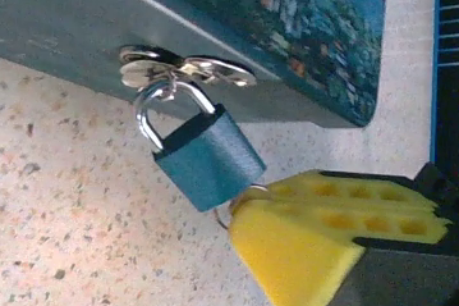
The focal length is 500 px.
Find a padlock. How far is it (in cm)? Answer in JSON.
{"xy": [207, 155], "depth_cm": 13.5}
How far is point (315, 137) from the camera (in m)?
0.322
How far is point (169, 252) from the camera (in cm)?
20.6
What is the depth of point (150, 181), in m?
0.195
